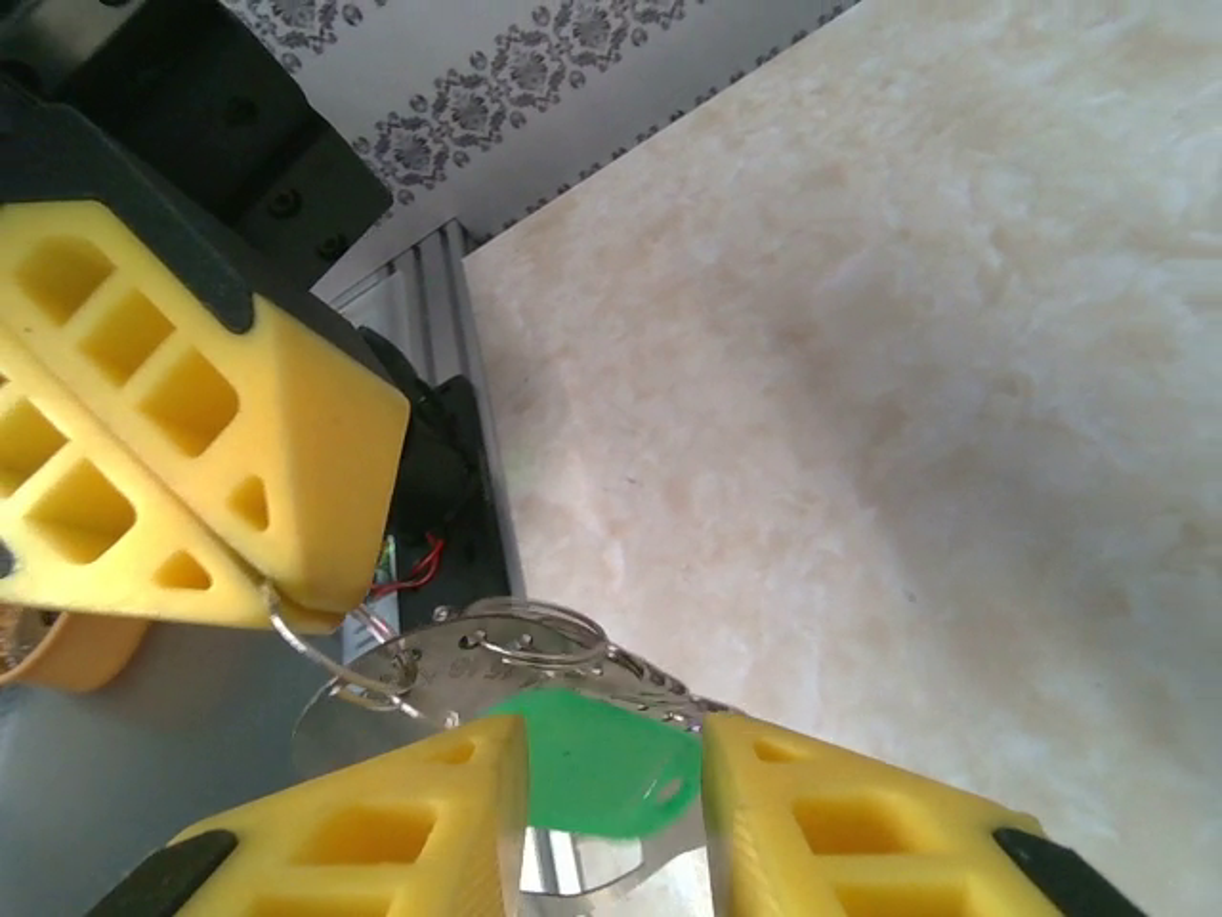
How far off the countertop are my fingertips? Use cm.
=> ~22.6cm
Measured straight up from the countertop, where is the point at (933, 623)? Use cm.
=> ~0.0cm
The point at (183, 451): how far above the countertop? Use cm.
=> ~27.0cm
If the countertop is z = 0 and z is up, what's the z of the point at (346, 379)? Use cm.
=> ~25.9cm
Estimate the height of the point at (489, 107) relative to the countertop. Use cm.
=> ~6.3cm
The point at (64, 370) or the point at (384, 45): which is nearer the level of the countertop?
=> the point at (384, 45)
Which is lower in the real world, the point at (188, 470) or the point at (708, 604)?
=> the point at (708, 604)
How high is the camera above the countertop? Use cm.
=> ~31.2cm
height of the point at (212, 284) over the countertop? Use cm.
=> ~27.9cm
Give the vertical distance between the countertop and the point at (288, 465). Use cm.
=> ~26.3cm
